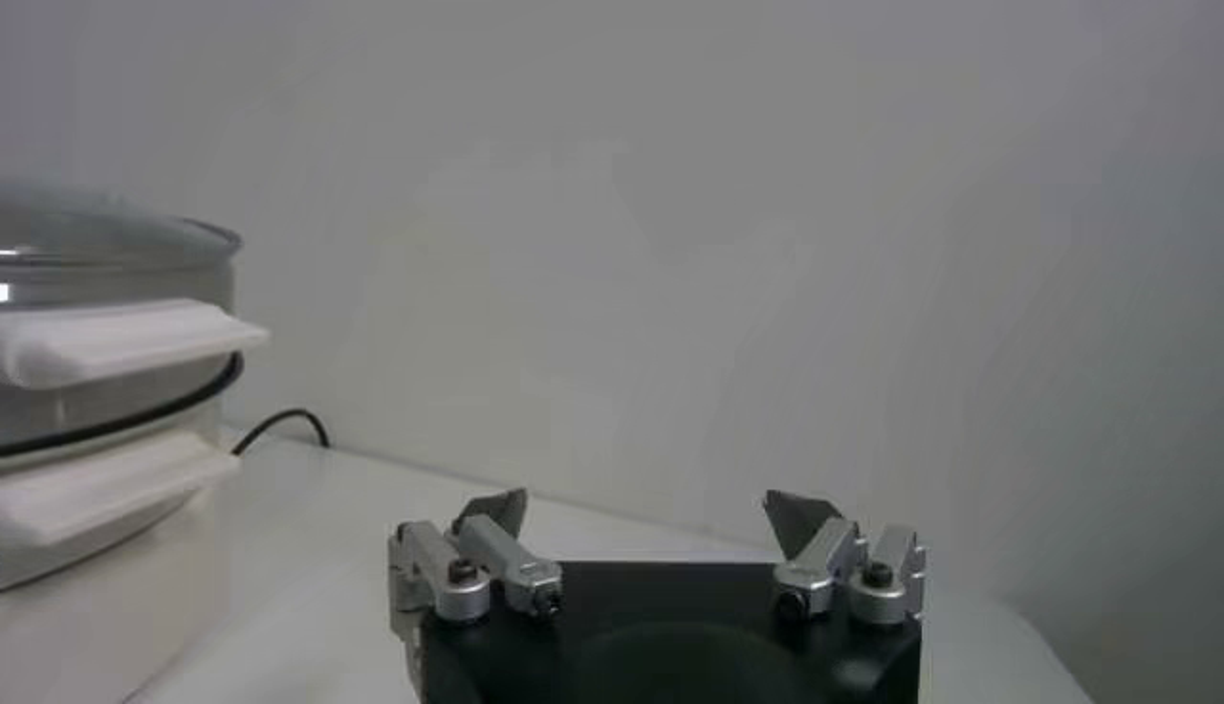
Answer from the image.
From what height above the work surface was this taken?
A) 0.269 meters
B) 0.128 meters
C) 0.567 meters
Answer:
A
